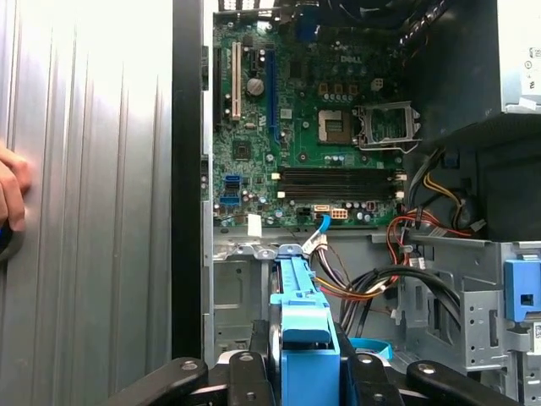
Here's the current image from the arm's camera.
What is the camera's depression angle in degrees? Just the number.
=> 83
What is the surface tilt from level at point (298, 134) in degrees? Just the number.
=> 0
